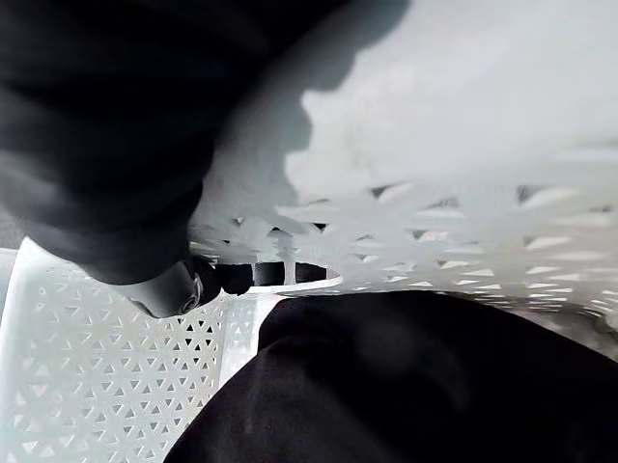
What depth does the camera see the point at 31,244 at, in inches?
6.3
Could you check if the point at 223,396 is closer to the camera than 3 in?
no
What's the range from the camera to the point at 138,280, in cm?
7.5
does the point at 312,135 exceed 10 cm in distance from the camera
no
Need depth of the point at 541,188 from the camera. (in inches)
2.2
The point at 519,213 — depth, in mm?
66
